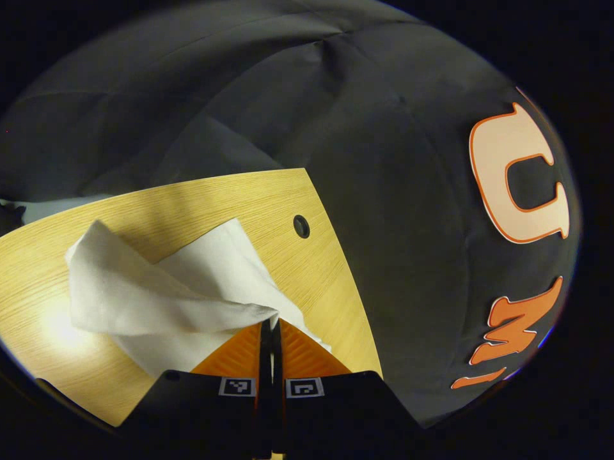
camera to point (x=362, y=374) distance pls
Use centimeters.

6.4 cm

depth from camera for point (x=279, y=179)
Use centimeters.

48.2 cm

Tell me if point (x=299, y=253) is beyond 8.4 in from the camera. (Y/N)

Y

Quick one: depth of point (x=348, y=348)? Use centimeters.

51.5 cm

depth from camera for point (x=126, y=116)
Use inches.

9.9 in

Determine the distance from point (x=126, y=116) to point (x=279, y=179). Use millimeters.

426 mm

